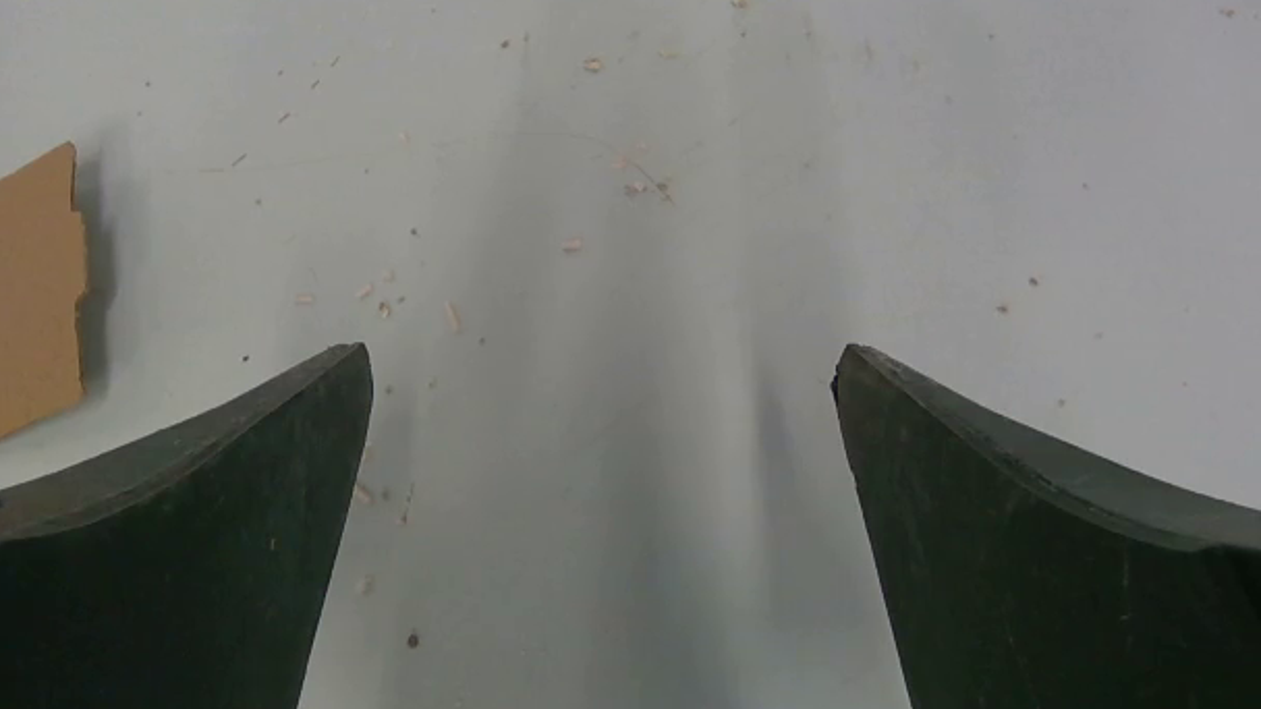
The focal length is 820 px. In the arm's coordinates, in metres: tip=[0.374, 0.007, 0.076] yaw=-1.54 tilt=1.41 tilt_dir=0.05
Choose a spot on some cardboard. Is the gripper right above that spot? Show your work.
Cardboard: pixel (9, 245)
Going straight down, the gripper lands at: (627, 466)
Offset right in the image ≈ -0.186 m
Offset up in the image ≈ 0.069 m
Image right, in the arm's axes = (cos(yaw), sin(yaw)) = (cos(-1.54), sin(-1.54)) = (0.031, -1.000)
Image up, in the arm's axes = (-sin(yaw), cos(yaw)) = (1.000, 0.031)
Move = offset right * image right + offset up * image up = -0.186 * (0.031, -1.000) + 0.069 * (1.000, 0.031) = (0.063, 0.188) m
New position = tip + move = (0.374, 0.007) + (0.063, 0.188) = (0.437, 0.195) m
Length of the move = sqrt(0.063^2 + 0.188^2) = 0.198 m
Lined up (within 0.02 m)? 0.198 >= 0.02, so no
